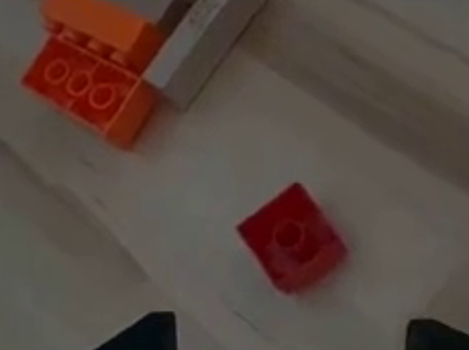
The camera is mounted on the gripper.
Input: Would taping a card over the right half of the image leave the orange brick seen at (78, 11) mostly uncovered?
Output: Yes.
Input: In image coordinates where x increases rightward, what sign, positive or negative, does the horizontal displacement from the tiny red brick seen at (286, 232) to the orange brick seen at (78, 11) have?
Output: Negative.
